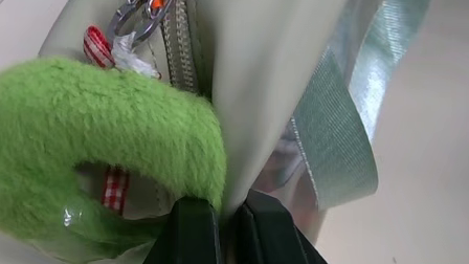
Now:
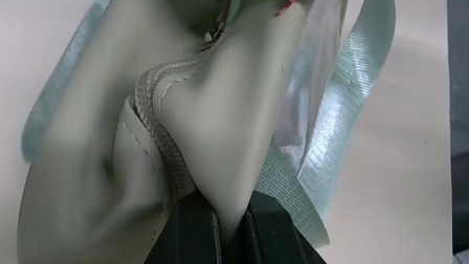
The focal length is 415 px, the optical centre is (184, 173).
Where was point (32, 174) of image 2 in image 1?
moved
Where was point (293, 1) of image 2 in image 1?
moved
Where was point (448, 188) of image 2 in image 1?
out of view
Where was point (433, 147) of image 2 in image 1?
out of view
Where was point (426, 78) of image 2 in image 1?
out of view
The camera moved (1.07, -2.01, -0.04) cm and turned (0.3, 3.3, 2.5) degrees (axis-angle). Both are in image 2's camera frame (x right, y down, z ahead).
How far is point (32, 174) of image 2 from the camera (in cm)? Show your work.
Same point in image 1: it moved, so can't triangulate
Depth by eye ≈ 10.0 cm
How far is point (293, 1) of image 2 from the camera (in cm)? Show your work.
Same point in image 1: it moved, so can't triangulate
Depth by eye ≈ 8.2 cm
